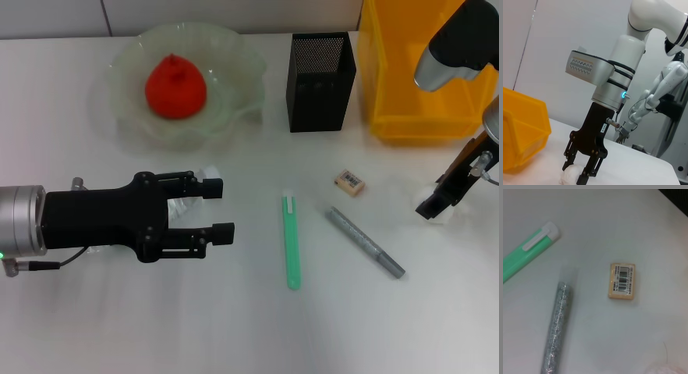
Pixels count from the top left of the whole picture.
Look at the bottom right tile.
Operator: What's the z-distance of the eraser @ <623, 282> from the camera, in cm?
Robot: 20.7 centimetres
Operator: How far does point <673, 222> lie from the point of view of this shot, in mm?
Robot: 225 millimetres
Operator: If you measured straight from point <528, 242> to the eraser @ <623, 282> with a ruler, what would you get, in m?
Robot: 0.098 metres
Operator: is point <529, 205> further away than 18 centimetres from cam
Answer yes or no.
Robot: Yes
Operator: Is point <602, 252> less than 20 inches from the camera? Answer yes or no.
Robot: Yes
